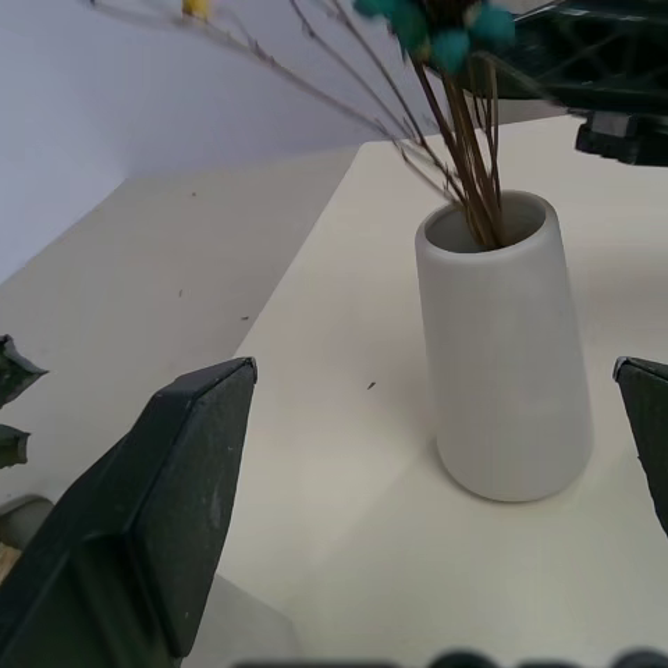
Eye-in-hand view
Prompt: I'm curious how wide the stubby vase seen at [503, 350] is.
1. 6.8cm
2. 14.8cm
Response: 1

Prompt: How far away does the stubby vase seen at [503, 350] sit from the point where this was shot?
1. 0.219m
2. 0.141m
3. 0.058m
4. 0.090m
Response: 1

